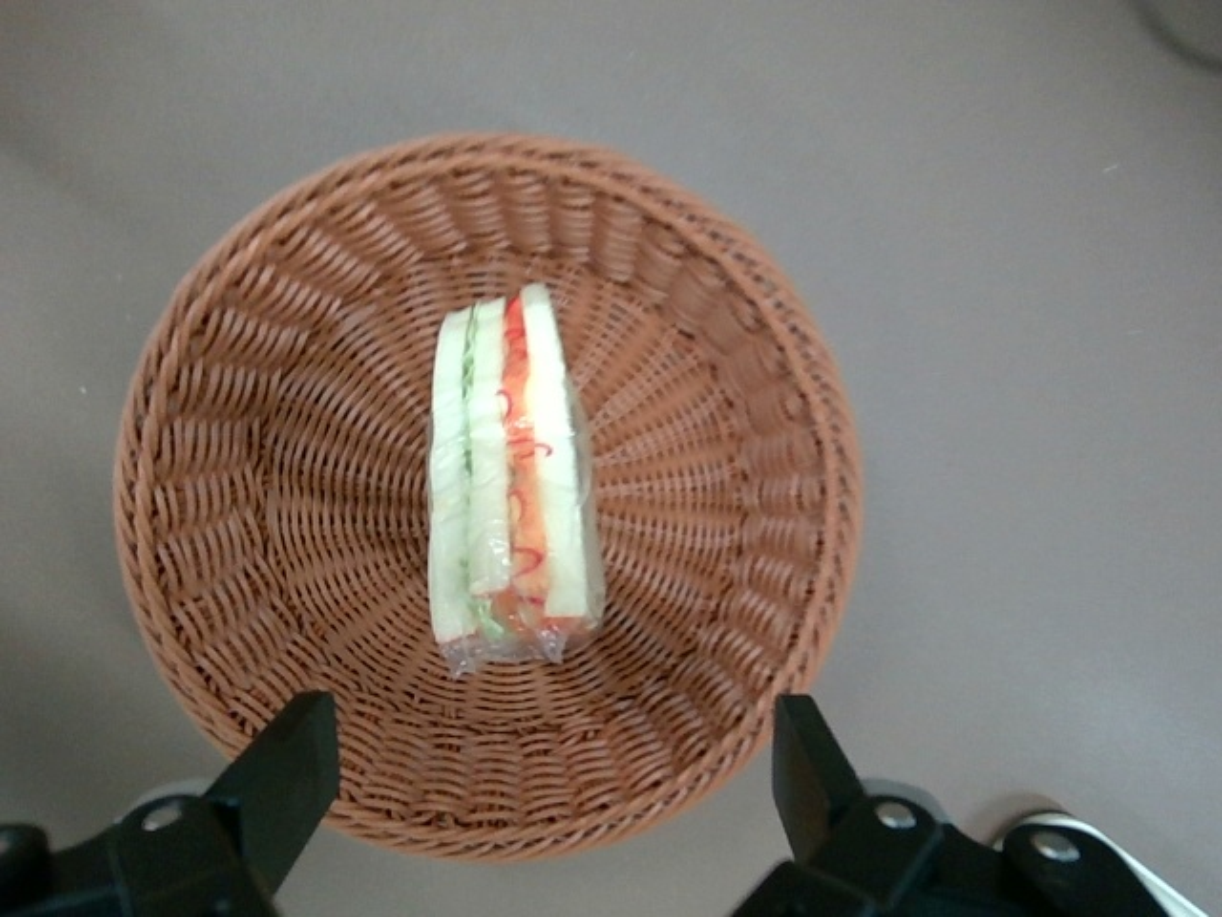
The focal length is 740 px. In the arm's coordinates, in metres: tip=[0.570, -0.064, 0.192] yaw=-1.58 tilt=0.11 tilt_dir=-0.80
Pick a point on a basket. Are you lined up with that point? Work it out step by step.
Basket: at (273, 514)
Going straight down, the gripper lands at: (559, 622)
Offset right in the picture: about -0.126 m
Offset up in the picture: about 0.018 m
Picture right, in the arm's axes = (cos(yaw), sin(yaw)) = (cos(-1.58), sin(-1.58)) = (-0.009, -1.000)
Picture up, in the arm's axes = (-sin(yaw), cos(yaw)) = (1.000, -0.009)
Move = offset right * picture right + offset up * picture up = -0.126 * (-0.009, -1.000) + 0.018 * (1.000, -0.009) = (0.019, 0.126) m
Goal = tip + move = (0.570, -0.064) + (0.019, 0.126) = (0.589, 0.062) m
Distance to move = sqrt(0.019^2 + 0.126^2) = 0.127 m
Lined up (within 0.02 m)? 0.127 >= 0.02, so no
